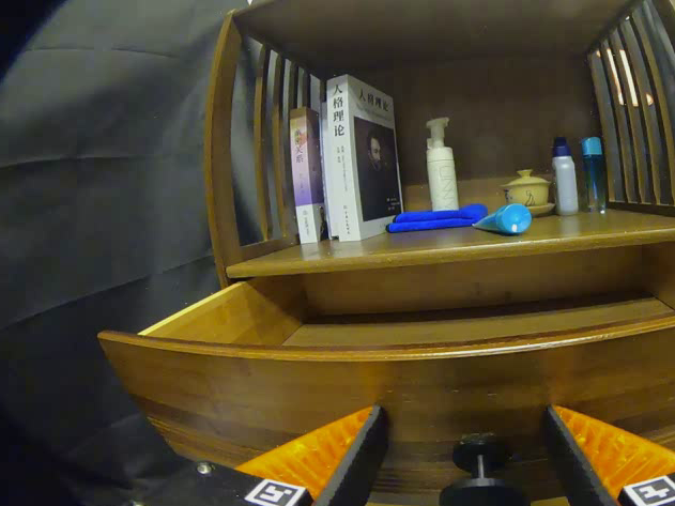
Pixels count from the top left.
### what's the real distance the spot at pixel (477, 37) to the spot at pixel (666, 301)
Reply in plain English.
They're about 56.1 cm apart.

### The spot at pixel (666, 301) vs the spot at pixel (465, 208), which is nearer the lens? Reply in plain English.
The spot at pixel (666, 301) is in front.

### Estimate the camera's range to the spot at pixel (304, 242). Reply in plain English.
The depth is 54.9 cm.

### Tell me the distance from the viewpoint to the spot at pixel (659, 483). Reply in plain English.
Somewhere near 3.9 cm.

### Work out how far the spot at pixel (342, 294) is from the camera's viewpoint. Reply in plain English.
It's 49.5 cm away.

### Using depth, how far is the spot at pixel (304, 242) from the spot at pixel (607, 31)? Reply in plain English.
Just about 63.6 cm.

